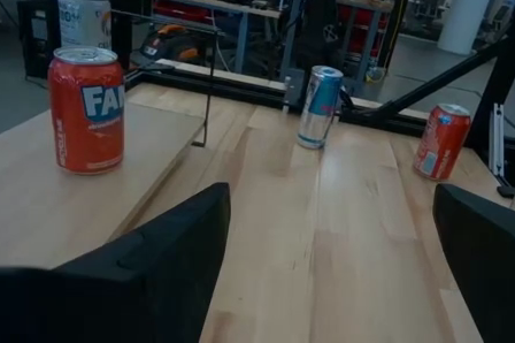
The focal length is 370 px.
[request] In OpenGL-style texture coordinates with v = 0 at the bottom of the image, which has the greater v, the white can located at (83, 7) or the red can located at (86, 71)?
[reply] the white can
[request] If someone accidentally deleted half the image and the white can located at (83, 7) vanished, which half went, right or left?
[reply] left
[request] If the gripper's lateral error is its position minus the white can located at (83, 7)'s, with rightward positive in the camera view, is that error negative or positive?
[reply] positive
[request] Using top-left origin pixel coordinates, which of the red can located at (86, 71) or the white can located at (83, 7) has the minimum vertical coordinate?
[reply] the white can
